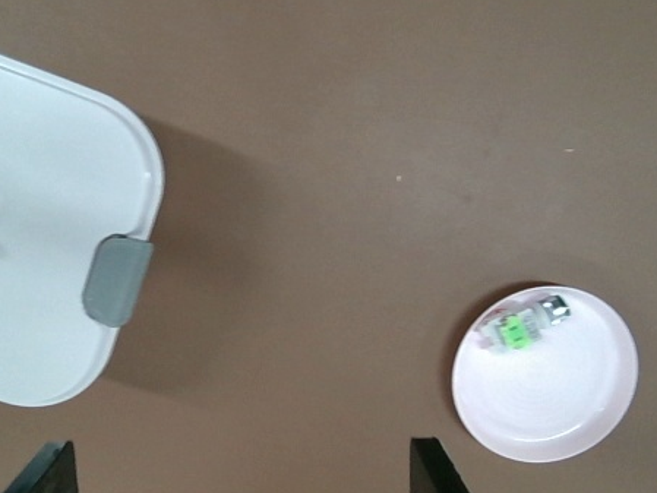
Which one is more distant from the lens: the pink plate near x=546, y=373 or pixel x=117, y=271?
The pink plate near x=546, y=373
How far from the camera would you say pixel x=466, y=104 is in centimeters? A rough figure will do.
Roughly 55 centimetres
What depth would a depth sensor at the camera report for pixel x=351, y=152 in centimeters? A rough figure will do.
Roughly 55 centimetres
How far would I have to move to get from pixel x=170, y=104 to the pink plate near x=546, y=373 in a straight line in centimeters? A rough figure will do.
Roughly 46 centimetres
